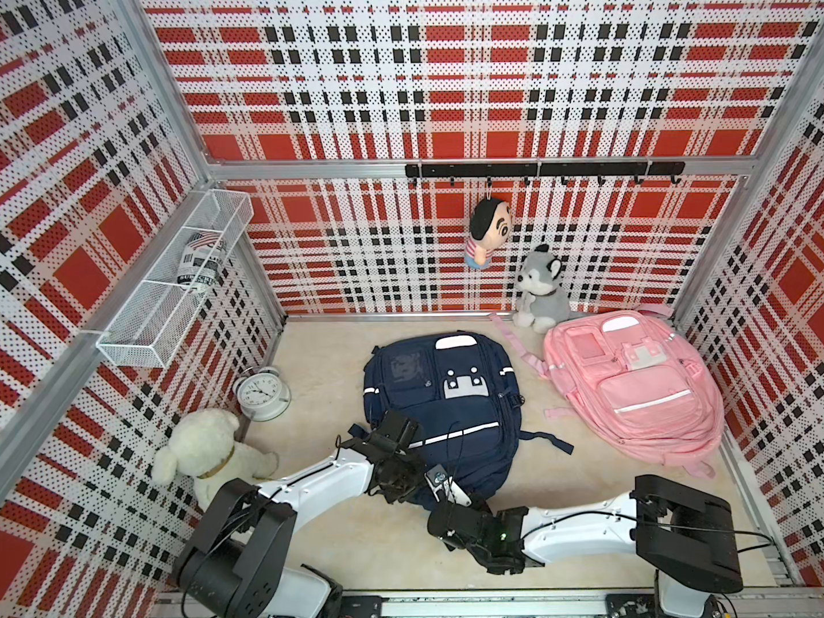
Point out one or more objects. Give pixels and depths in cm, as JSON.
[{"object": "grey white husky plush", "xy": [542, 300], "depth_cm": 112.8}, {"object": "cartoon boy doll", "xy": [490, 218], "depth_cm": 91.8}, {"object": "striped can on shelf", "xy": [202, 259], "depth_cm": 76.1}, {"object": "white wire mesh shelf", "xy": [148, 331], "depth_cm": 69.6}]
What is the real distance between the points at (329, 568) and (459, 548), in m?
0.322
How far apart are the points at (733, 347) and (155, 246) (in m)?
1.268
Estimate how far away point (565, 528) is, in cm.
54.0
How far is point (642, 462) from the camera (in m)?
0.940
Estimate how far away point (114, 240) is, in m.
0.681
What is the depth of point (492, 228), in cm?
92.0
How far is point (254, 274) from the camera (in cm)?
111.3
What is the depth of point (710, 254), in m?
1.085
